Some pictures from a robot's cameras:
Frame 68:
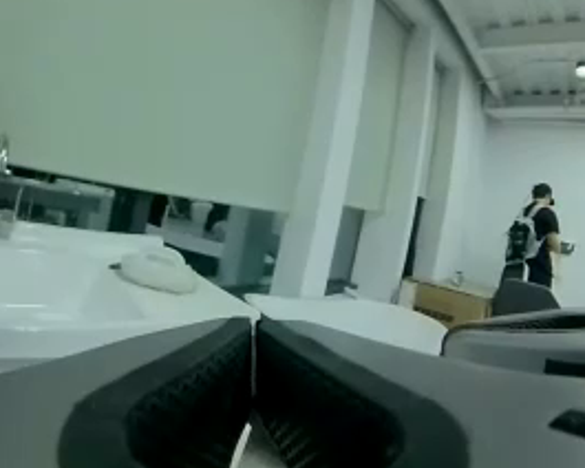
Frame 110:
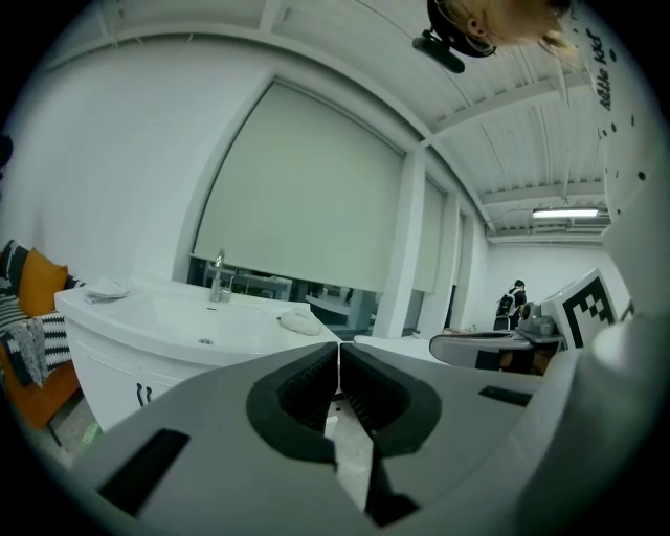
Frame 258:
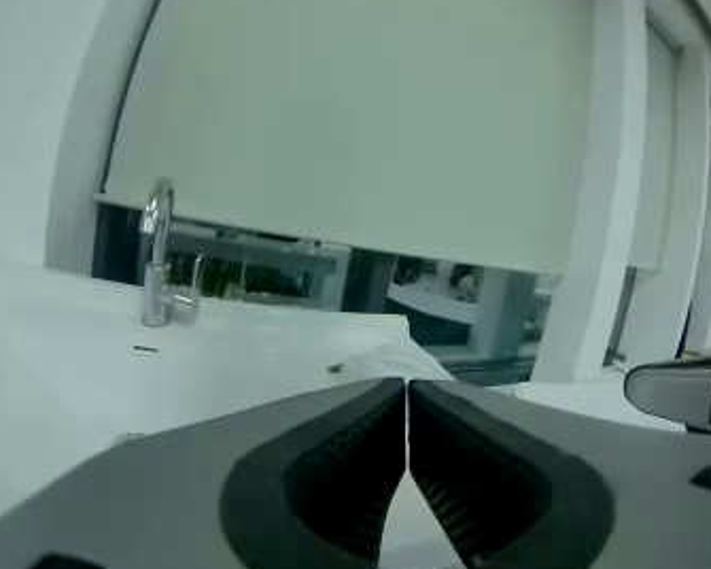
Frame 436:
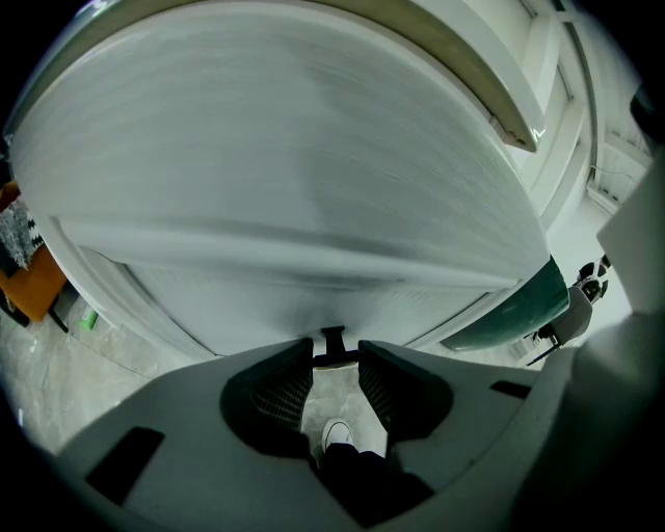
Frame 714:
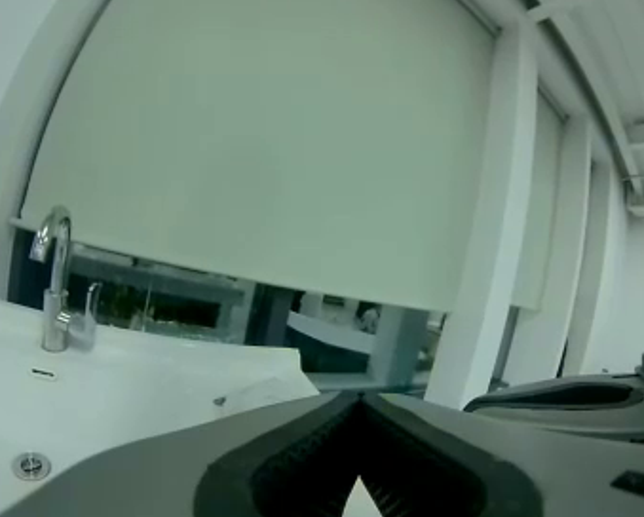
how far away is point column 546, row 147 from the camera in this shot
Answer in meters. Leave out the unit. 1.59
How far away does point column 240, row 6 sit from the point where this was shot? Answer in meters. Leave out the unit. 0.69
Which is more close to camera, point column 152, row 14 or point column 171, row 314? point column 152, row 14
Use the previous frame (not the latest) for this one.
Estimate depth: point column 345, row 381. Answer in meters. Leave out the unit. 0.49
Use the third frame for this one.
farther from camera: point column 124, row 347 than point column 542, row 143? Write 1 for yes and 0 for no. 0
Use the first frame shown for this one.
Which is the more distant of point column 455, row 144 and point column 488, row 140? point column 488, row 140
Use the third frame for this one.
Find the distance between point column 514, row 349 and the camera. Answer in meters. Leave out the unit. 1.60
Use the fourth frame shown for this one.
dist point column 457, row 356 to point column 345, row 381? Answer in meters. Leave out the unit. 0.75
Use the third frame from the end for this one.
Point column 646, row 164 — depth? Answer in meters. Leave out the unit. 1.25
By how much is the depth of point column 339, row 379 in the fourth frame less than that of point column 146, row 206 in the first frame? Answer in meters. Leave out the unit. 0.70
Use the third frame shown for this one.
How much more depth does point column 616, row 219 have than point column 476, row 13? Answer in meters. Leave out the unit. 0.22
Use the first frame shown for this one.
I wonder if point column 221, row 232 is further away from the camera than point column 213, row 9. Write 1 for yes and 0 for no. 1
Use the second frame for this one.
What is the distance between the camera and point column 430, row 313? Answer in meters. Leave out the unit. 2.03
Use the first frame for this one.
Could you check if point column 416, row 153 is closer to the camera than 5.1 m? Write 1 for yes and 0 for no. 1
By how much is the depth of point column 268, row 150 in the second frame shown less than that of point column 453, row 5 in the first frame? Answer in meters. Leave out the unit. 1.24
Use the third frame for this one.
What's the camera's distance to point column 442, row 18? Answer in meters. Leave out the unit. 0.74
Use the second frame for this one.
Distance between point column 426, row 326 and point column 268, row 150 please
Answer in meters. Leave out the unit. 2.71
